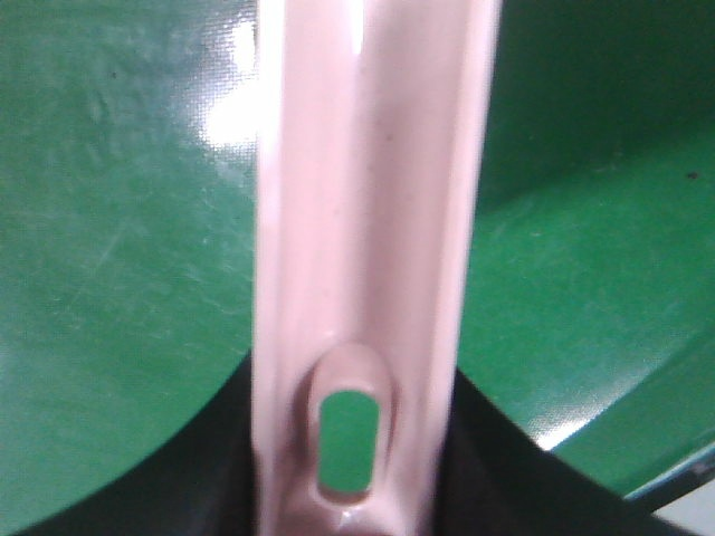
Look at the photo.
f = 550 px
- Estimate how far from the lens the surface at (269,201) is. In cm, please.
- 9.8 cm
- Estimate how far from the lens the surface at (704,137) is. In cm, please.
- 14.8 cm
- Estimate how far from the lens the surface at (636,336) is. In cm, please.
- 18.6 cm
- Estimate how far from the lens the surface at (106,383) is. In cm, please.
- 23.8 cm
